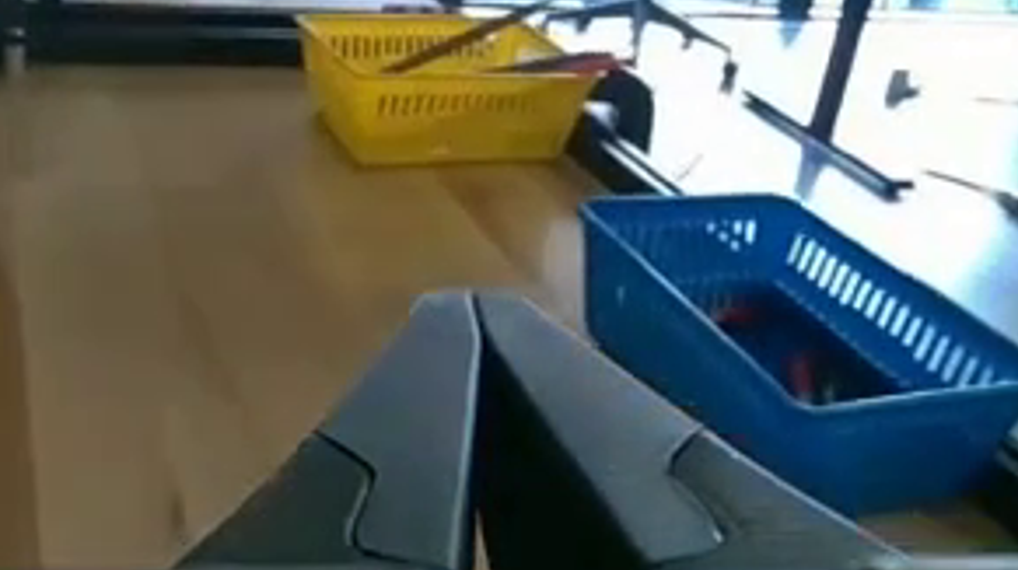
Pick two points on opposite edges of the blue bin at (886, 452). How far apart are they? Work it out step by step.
Actual size ≈ 16.5 cm
Opposite edges: (585, 208), (985, 466)
Apparent size = √((985 - 585)² + (466 - 208)²) = 476 px
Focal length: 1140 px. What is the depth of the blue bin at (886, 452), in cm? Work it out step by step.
Depth = focal length × actual size / apparent size = 1140 × 16.5 / 476 = 39.5 cm
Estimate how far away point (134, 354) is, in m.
0.423
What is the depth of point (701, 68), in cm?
382.4
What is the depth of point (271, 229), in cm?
53.2
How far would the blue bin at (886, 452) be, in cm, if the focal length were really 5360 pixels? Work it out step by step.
Depth = focal length × actual size / apparent size = 5360 × 16.5 / 476 = 185.8 cm
